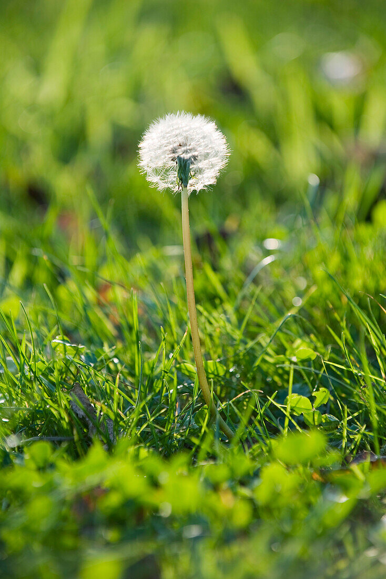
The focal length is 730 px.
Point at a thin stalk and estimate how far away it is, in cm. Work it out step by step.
Location: (193, 317)
Edges: (183, 185), (228, 437)
Size in the image = √((228 − 183)² + (437 − 185)²) = 256 px
True size ≈ 11.3 cm
Depth = focal length × true size / size in the image = 730 × 11.3 / 256 = 32.2 cm
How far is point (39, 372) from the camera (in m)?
0.352
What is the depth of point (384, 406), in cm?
33.6
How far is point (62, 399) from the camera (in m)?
0.339
